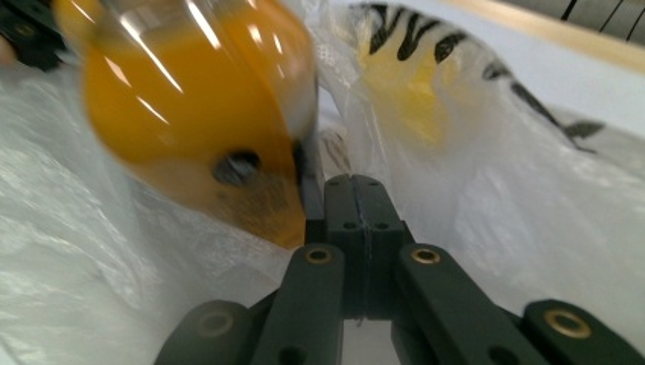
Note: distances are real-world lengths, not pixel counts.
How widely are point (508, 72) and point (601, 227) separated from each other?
0.449 feet

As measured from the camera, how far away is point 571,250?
0.156 meters

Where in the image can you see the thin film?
(533, 206)

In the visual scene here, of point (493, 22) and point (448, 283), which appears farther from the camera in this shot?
point (493, 22)

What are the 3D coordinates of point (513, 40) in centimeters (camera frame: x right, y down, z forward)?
(16.0, -11.9, 27.5)

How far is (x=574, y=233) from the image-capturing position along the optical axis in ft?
0.527

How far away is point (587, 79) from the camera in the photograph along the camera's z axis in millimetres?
238

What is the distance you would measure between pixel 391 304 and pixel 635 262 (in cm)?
14.4

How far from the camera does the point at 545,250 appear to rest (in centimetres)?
15.7

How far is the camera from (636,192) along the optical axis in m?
0.170

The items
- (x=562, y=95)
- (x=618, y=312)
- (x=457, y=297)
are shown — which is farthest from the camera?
(x=562, y=95)

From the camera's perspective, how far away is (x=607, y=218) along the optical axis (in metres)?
0.163

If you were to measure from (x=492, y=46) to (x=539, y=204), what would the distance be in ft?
0.546

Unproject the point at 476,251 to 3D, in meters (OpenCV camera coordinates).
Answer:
(0.074, 0.033, 0.157)

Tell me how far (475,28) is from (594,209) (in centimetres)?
19.6

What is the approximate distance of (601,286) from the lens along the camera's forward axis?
0.145 metres

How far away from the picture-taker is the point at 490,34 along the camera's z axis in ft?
0.930

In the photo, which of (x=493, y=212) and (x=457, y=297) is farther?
(x=493, y=212)
